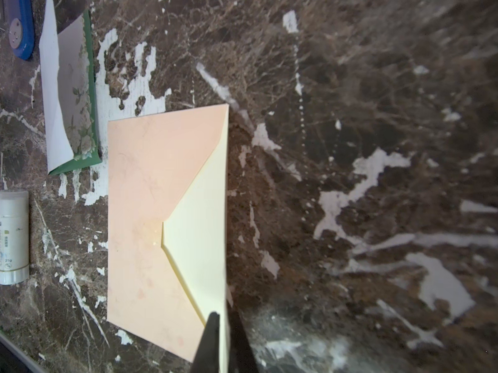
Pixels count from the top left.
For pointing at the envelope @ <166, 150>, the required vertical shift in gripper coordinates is up.
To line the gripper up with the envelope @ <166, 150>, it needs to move 37 mm left.
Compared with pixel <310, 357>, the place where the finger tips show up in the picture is higher.
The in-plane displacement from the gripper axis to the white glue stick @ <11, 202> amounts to 223 mm left and 27 mm down.
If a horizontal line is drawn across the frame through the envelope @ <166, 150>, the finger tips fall below it.
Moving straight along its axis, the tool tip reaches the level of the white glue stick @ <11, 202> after 133 mm.
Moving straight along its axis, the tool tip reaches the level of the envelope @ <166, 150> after 80 mm.
